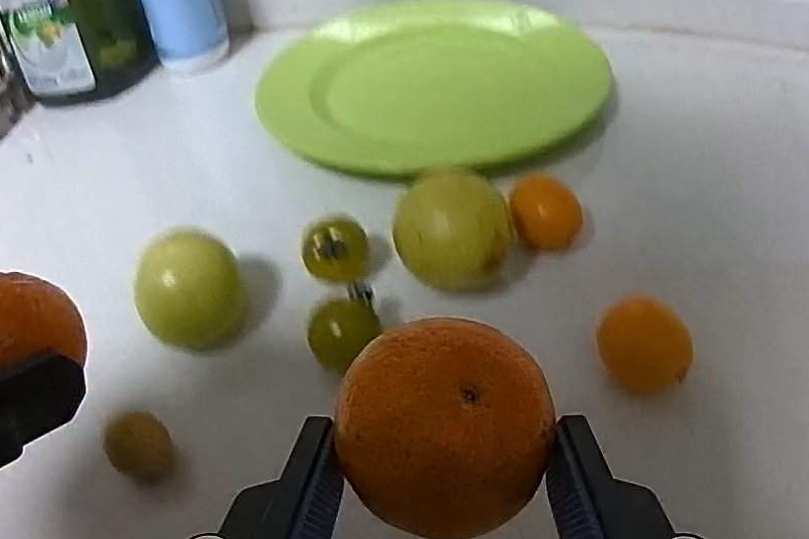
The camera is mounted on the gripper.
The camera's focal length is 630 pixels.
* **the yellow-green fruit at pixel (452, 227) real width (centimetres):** 5.0
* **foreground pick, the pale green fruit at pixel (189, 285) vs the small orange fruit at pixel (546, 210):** pale green fruit
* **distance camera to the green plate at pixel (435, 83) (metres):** 0.394
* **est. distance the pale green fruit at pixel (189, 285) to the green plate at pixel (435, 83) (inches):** 8.9
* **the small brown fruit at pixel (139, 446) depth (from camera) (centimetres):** 20.0
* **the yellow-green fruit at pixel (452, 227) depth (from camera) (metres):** 0.243
